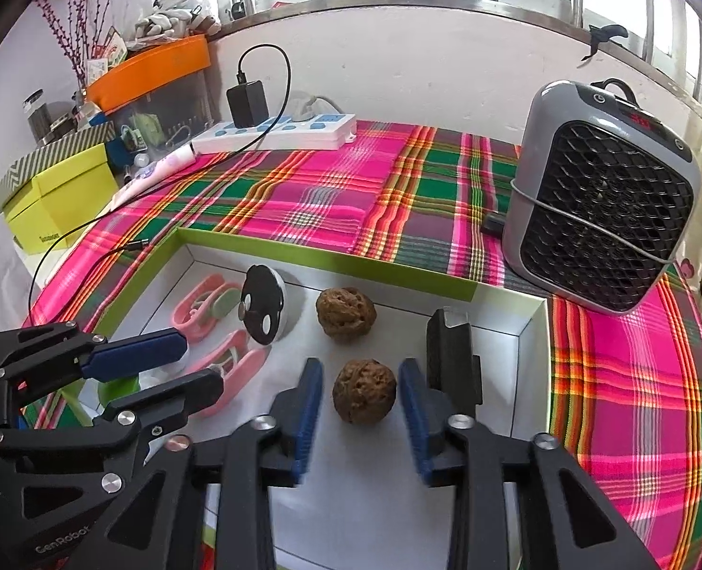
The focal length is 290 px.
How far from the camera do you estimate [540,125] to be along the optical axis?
4.27 inches

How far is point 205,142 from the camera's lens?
0.366 meters

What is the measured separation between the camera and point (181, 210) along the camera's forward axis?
10.72 inches

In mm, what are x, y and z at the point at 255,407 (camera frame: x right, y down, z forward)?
(-49, 62, 134)

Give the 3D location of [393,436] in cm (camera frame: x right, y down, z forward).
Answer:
(1.9, 7.0, 12.0)

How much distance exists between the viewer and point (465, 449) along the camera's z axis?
6.5 cm

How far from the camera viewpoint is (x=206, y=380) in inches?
4.22

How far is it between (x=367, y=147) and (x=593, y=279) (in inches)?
11.08

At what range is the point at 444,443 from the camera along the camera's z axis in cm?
7.1

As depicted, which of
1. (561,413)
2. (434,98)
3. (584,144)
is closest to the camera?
(584,144)

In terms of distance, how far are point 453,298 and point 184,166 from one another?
40.2cm

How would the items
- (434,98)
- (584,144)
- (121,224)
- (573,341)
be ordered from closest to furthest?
1. (584,144)
2. (573,341)
3. (121,224)
4. (434,98)

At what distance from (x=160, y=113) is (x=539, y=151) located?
571 mm

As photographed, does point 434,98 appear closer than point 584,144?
No

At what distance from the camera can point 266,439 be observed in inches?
2.78

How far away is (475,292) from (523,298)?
0.082ft

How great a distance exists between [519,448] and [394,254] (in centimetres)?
14.9

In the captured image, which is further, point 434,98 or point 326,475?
point 434,98

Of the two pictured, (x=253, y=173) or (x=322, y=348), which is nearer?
(x=322, y=348)

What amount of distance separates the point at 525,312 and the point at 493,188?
0.561 ft

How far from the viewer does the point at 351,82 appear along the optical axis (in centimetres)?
40.9

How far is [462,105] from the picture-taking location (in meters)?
0.376

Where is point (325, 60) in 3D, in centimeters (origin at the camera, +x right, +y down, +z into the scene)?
(-4.6, -38.5, 39.0)
